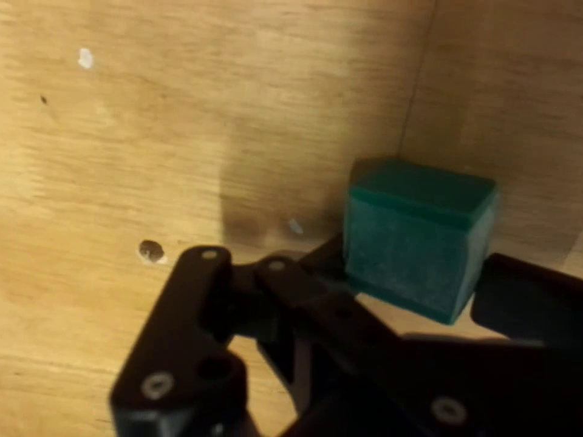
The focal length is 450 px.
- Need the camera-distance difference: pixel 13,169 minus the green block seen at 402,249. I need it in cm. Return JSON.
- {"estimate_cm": 2.2}
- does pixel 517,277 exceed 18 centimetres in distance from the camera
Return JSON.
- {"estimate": false}
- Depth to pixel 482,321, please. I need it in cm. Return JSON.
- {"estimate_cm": 14.5}
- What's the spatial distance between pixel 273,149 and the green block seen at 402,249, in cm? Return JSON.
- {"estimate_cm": 5.0}
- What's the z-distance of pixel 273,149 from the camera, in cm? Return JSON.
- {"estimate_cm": 14.1}
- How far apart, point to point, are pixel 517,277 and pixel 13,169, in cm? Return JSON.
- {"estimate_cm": 16.5}
